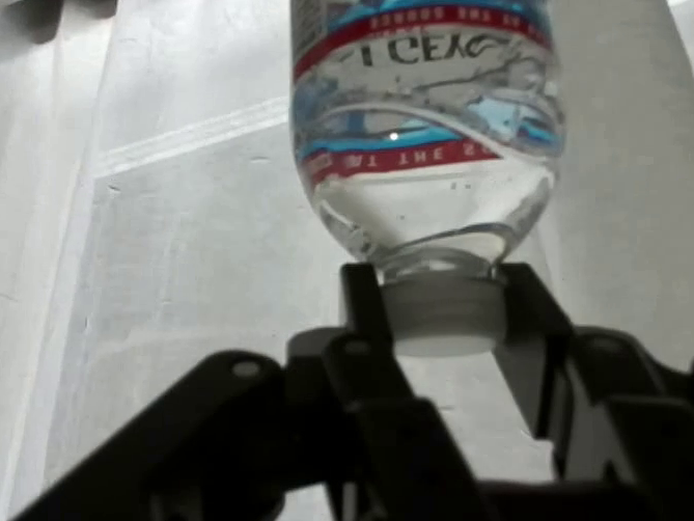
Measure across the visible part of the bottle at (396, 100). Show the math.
Physical size ~ 5.7 cm
Edges: (291, 102), (557, 98)
Apparent size = sqrt((557 - 291)**2 + (102 - 98)**2) = 266 px
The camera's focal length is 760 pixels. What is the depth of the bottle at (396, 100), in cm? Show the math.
Distance from the camera = focal length * physical size / apparent size = 760 * 5.7 / 266 = 16.3 cm
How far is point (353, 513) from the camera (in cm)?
10.6
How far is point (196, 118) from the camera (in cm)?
45.0
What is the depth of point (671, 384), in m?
0.123
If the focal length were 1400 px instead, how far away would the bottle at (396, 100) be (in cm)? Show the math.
Distance from the camera = focal length * physical size / apparent size = 1400 * 5.7 / 266 = 30.0 cm
